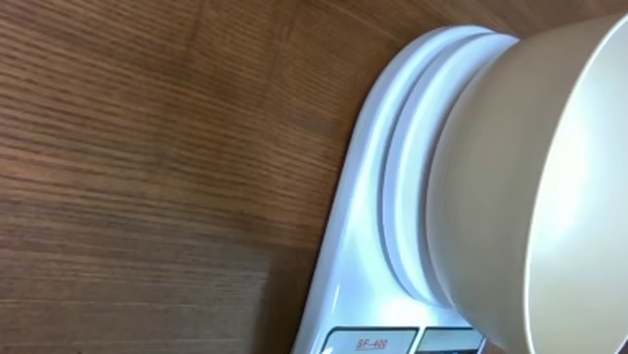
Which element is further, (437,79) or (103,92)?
(437,79)

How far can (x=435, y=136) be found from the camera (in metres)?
0.228

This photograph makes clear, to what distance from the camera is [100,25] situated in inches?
6.99

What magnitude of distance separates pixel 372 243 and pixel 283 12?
0.348 feet

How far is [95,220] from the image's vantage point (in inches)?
7.36

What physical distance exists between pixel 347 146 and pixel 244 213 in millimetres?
61

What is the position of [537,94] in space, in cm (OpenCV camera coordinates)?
(7.8, -2.9, 18.2)

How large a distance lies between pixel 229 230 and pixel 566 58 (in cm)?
14.4

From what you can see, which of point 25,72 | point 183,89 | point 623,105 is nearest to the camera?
point 25,72

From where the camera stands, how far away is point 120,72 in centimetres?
18.4

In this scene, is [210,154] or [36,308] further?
[210,154]

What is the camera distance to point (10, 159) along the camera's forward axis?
16.8 centimetres

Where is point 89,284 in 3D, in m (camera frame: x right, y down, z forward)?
(-0.079, 0.038, 0.190)

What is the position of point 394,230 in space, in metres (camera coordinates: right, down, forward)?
(0.036, 0.024, 0.232)

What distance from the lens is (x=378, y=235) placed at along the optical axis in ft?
0.789

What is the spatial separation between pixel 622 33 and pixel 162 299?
0.216 m

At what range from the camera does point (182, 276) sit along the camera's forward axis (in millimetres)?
211

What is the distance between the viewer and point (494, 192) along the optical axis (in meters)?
0.185

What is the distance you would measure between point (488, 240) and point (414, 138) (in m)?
0.058

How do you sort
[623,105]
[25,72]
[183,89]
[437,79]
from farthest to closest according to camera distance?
1. [623,105]
2. [437,79]
3. [183,89]
4. [25,72]

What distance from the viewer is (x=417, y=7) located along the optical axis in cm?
26.7

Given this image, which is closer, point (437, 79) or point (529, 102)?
point (529, 102)

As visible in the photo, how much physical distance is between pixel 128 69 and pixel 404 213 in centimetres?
12.3
